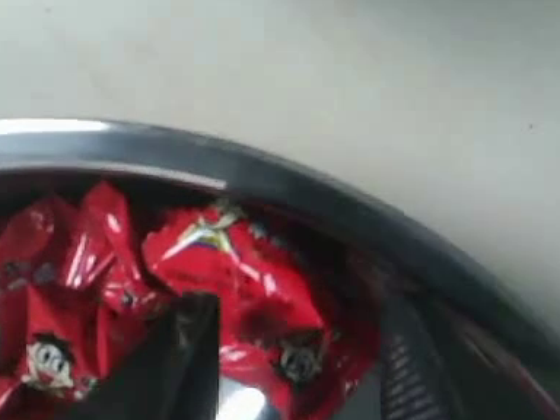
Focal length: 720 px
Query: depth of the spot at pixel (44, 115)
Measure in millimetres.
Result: approx. 164 mm
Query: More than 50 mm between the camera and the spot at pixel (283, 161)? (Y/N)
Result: Y
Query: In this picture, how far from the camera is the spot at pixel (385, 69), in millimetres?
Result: approx. 153 mm
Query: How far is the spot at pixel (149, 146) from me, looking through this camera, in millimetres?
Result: approx. 119 mm
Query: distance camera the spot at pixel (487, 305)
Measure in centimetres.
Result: approx. 12.2 cm
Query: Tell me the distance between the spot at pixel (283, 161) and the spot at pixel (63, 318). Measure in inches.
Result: approx. 2.4 in
